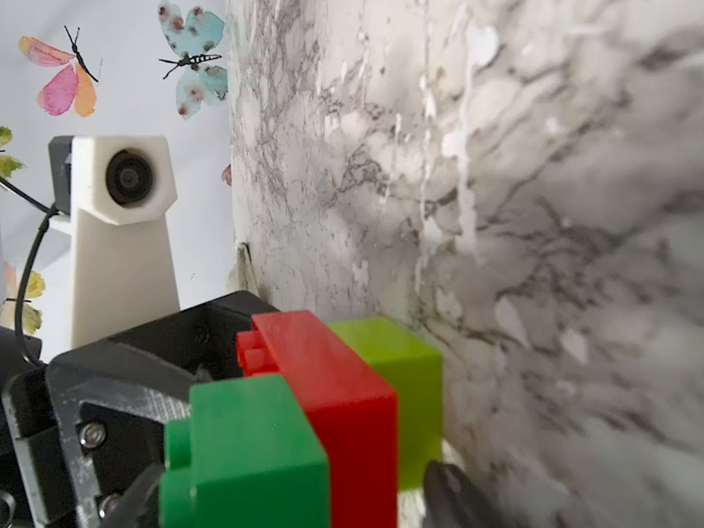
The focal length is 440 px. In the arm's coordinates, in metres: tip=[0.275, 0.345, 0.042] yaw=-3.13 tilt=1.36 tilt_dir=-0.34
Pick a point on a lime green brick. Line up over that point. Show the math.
Lime green brick: pixel (386, 356)
Going straight down, the gripper lands at: (410, 476)
Offset right in the picture ≈ -0.006 m
Offset up in the picture ≈ 0.025 m
Picture right, in the arm's axes = (cos(yaw), sin(yaw)) = (cos(-3.13), sin(-3.13)) = (-1.000, -0.012)
Picture up, in the arm's axes = (-sin(yaw), cos(yaw)) = (0.012, -1.000)
Move = offset right × picture right + offset up × picture up = -0.006 × (-1.000, -0.012) + 0.025 × (0.012, -1.000) = (0.006, -0.025) m
Goal = tip + move = (0.275, 0.345) + (0.006, -0.025) = (0.281, 0.320) m
Length of the move = √(0.006² + (-0.025)²) = 0.026 m
Already lined up (within 0.02 m)? 0.026 ≥ 0.02, so no
